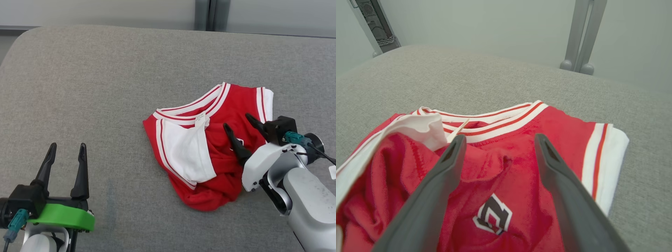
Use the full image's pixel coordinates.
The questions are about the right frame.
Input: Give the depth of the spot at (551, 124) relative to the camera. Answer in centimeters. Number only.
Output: 18.7
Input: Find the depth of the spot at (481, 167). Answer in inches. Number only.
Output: 5.3
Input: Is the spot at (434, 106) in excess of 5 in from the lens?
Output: yes
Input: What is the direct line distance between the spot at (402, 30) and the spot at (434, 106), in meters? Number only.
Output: 0.927
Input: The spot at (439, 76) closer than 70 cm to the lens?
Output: yes
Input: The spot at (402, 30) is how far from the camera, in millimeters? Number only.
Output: 886
